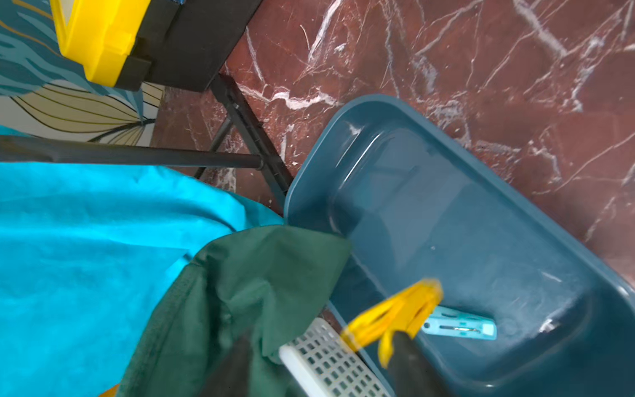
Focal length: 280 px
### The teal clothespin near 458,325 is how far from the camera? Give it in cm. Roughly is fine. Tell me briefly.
It's about 24 cm away.

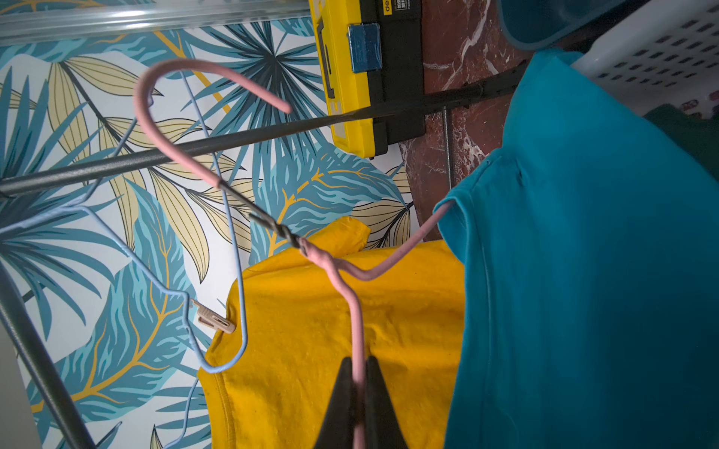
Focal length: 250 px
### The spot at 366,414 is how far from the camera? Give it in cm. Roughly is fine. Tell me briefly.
It's about 7 cm away.

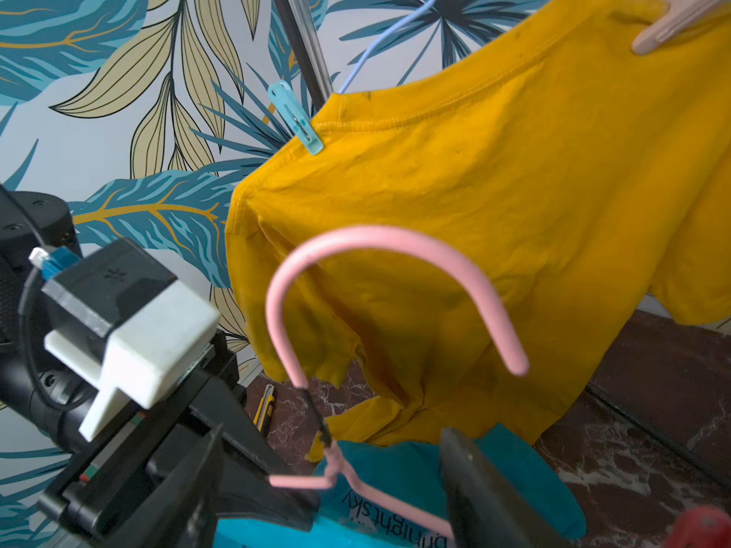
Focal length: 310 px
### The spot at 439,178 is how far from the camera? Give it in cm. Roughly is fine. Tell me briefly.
It's about 26 cm away.

